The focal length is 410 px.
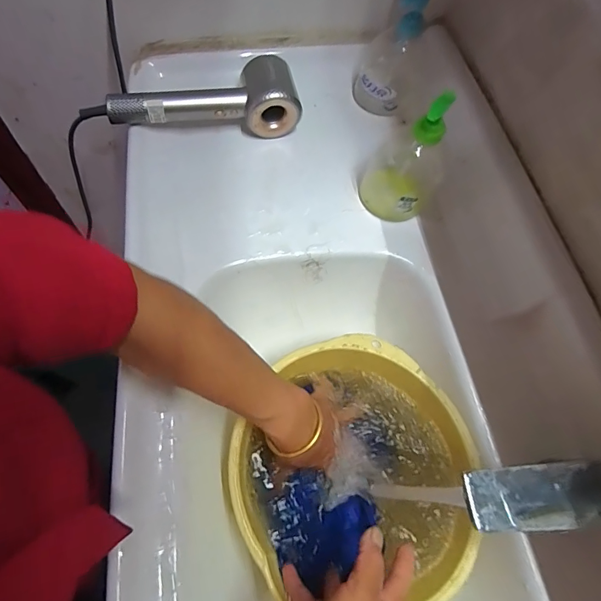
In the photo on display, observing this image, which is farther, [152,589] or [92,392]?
[92,392]

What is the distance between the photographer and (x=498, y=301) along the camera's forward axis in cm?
49.2

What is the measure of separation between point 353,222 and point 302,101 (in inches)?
8.34

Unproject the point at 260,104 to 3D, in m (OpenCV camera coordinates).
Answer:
(-0.051, -0.252, 0.504)

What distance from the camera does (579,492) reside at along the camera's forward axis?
36.8 cm

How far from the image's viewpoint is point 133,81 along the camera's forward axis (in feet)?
1.813

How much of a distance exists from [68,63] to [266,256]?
1.420 ft

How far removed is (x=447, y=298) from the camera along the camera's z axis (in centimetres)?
52.0

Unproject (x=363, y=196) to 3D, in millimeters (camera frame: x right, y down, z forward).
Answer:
(81, -137, 535)

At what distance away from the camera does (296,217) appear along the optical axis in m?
0.520

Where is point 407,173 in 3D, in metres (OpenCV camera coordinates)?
(0.127, -0.155, 0.500)

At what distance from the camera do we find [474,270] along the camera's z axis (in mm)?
508

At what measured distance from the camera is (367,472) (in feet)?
1.515

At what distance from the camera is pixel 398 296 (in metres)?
0.545

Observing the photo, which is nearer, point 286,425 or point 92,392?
point 286,425

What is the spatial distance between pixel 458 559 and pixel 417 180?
0.384 meters

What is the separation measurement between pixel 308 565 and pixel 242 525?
7.6 cm

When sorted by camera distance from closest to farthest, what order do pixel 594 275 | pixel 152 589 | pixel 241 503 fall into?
pixel 152 589, pixel 241 503, pixel 594 275

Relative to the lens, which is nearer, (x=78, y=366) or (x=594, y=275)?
(x=594, y=275)

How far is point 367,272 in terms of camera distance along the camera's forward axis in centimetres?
53.9

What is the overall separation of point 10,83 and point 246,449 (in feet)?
2.155

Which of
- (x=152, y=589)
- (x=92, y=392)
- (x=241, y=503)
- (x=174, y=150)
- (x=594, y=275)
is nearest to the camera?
(x=152, y=589)

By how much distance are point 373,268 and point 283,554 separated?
0.323m
